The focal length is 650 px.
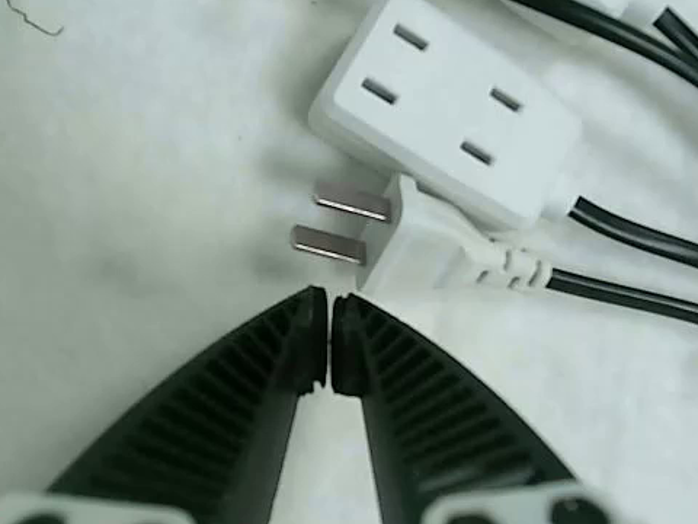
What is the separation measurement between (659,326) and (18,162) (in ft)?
0.452

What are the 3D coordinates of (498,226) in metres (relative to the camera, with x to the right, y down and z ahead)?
(0.028, -0.007, 0.123)

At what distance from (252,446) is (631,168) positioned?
0.102 m

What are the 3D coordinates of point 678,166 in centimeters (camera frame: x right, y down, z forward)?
(7.4, -2.1, 14.4)

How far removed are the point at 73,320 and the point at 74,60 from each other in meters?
0.052

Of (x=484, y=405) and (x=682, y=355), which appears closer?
(x=484, y=405)

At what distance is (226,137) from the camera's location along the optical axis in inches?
5.31

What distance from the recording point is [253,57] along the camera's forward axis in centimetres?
13.6

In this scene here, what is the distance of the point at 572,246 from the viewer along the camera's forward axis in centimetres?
14.0

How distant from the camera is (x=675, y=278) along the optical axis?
0.143 metres

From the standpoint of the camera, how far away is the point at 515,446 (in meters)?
0.090

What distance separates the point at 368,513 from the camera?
134 millimetres

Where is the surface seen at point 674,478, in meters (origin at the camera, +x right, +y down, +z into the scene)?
(0.070, 0.046, 0.142)

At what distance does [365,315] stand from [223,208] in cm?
3.7

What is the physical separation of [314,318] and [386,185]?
0.107 ft

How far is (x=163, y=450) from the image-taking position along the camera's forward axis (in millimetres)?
91

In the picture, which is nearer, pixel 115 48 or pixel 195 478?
pixel 195 478

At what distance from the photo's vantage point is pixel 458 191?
119 millimetres

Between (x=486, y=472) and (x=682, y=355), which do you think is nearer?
(x=486, y=472)

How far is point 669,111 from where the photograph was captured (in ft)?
0.472

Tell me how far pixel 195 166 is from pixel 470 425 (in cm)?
7.6
